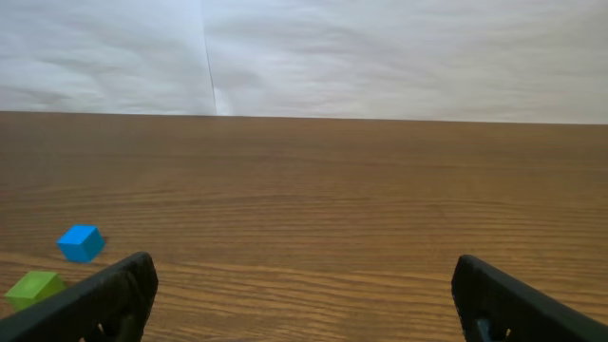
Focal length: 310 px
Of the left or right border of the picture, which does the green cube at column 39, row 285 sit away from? right
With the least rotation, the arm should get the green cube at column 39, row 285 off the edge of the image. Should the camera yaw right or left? right
